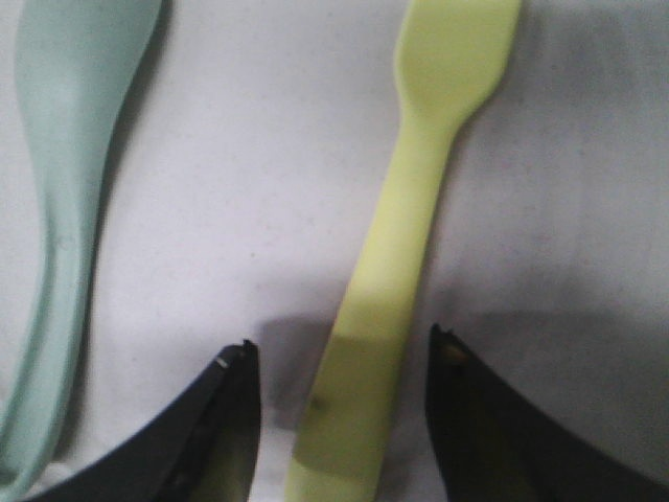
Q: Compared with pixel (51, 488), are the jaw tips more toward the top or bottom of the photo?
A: Top.
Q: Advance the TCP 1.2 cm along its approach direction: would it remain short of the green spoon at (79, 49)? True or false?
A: True.
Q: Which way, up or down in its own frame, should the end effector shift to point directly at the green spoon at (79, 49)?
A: Up.
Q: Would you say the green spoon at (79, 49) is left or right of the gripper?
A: left
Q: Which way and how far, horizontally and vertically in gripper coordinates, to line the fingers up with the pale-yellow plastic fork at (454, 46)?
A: Right: 2.4 cm, up: 7.0 cm.
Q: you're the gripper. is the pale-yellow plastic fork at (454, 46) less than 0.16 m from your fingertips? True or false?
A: True.
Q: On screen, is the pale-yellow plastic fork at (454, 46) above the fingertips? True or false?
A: True.
